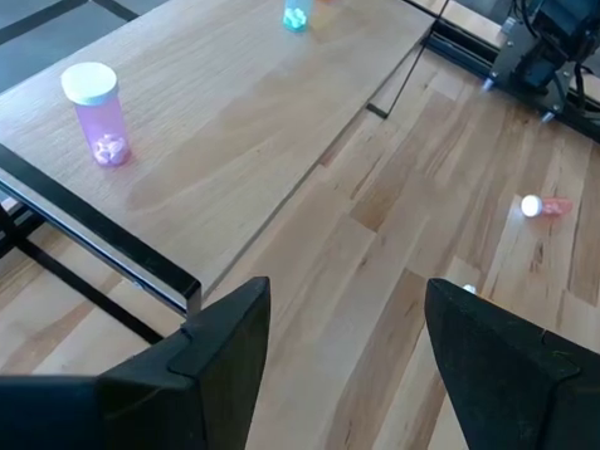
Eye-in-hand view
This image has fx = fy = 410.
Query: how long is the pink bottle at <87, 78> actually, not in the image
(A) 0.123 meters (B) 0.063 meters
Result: (B) 0.063 meters
